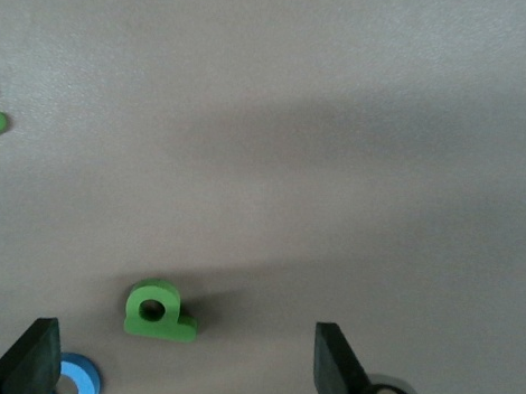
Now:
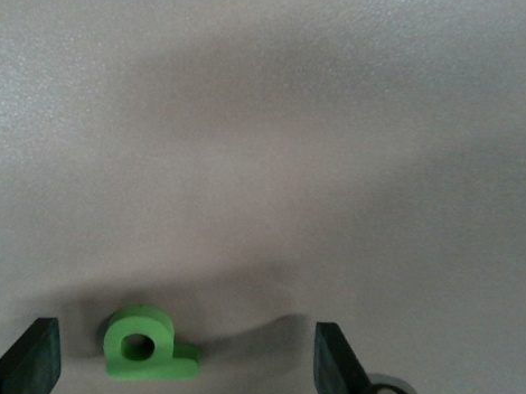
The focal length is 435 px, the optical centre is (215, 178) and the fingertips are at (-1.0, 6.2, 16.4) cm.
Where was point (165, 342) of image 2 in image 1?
[173, 310]
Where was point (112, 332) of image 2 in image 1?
[134, 296]
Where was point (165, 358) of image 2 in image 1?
[171, 322]
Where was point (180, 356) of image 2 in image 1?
[183, 323]
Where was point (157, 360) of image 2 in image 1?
[164, 323]
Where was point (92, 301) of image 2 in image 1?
[122, 270]
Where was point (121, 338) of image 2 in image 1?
[140, 301]
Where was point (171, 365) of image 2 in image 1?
[175, 329]
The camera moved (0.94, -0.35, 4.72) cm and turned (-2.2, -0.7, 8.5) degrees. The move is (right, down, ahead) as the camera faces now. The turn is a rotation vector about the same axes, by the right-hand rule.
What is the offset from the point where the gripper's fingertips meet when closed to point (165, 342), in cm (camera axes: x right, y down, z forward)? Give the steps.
Same point in image 1: (173, 310)
Lens distortion: small
With the camera's turn undone = (173, 310) rotated by (2.2, 0.7, -8.5) degrees = (197, 296)
Shift in y = 296 − 342 = -46 px
Pixels from centre = 296 − 178 = 118 px
Depth = (focal length × move down − pixels from centre × move ahead) ÷ shift = (435 × (-0.35) − 118 × 4.72) ÷ (-46) = (-152.25 − 556.96) ÷ (-46) = -709.21 ÷ (-46) = 15.4 cm
Right of the camera = (x − centre x) × depth ÷ focal length = (165 − 215) × 15.4 ÷ 435 = -1.8 cm
Down from the camera = (y − centre y) × depth ÷ focal length = (342 − 178) × 15.4 ÷ 435 = 5.8 cm
From the fingertips = (right, down, depth) − fingertips = (-1.8, 5.8, 15.4) − (-1.0, 6.2, 16.4) = (-0.8, -0.4, -1.0) cm
Is that point where the fingertips would close? yes
